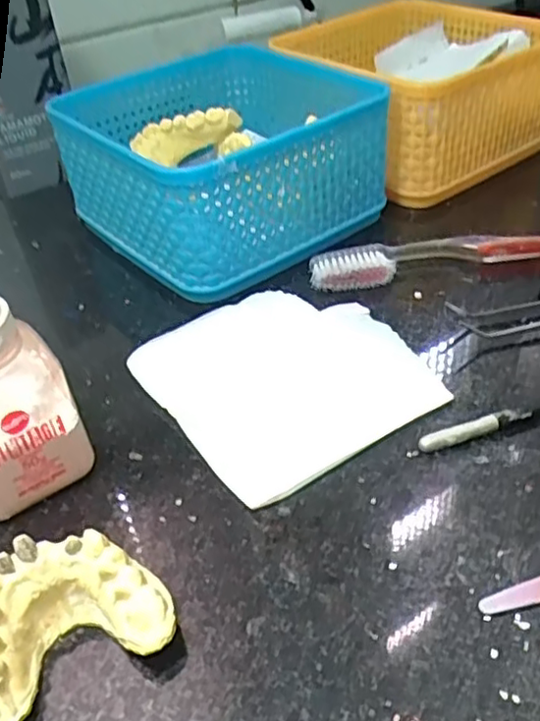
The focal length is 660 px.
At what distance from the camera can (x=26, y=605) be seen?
17.4cm

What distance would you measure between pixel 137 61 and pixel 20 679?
1.415 ft

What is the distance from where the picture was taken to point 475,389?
0.25m

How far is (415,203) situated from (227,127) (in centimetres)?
10.9

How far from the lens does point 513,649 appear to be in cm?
17.0

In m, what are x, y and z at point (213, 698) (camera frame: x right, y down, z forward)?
(-0.014, 0.086, 0.166)

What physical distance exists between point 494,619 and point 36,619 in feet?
0.41

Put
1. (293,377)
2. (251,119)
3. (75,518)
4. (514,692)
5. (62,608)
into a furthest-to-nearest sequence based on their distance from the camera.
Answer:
(251,119) > (293,377) > (75,518) > (62,608) > (514,692)

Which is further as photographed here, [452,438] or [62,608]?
[452,438]

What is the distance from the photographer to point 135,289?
1.036 ft

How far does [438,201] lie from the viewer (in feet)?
1.16

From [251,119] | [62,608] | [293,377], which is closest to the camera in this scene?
[62,608]

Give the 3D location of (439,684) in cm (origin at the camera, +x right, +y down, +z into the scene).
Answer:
(4.3, 8.2, 16.4)

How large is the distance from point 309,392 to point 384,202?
0.11 meters

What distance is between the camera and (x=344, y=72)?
0.33m

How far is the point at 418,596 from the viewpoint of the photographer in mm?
184

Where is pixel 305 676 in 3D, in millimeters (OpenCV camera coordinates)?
(9, 81, 169)

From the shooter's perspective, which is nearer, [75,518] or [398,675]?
[398,675]

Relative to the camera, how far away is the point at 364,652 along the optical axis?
0.564ft

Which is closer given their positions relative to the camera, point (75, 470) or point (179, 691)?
point (179, 691)

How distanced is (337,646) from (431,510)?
0.176 ft

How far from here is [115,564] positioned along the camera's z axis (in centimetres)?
17.4

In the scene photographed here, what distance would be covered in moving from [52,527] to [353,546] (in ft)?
0.32
